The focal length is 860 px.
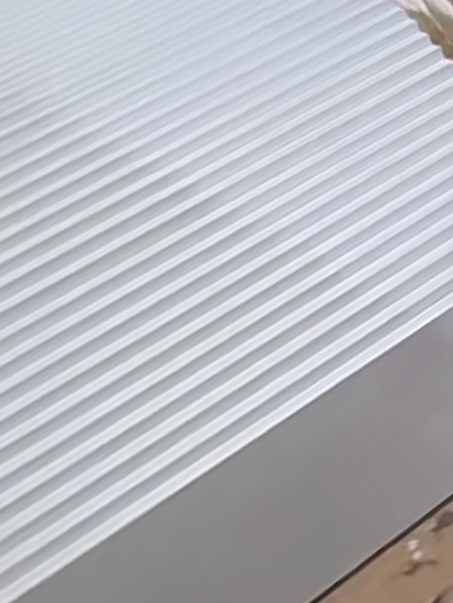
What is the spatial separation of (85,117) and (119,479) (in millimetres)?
273

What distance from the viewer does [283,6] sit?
27.03 inches

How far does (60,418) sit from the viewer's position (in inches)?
22.97

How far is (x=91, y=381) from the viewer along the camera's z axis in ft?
1.941

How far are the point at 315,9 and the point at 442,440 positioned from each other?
1.153ft

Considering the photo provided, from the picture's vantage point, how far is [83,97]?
667 millimetres

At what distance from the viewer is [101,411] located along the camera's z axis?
586 millimetres

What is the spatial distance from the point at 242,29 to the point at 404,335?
285mm

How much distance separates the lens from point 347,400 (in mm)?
596

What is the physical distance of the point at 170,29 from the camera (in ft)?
2.228

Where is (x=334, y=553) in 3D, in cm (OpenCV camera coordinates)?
(7.3, 16.7, 59.8)

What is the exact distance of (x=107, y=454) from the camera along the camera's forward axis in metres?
0.579

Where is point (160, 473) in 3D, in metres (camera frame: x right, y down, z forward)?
(-0.042, 0.110, 0.584)

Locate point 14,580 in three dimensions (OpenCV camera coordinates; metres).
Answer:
(-0.125, 0.163, 0.542)

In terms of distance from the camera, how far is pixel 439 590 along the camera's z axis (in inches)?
23.45
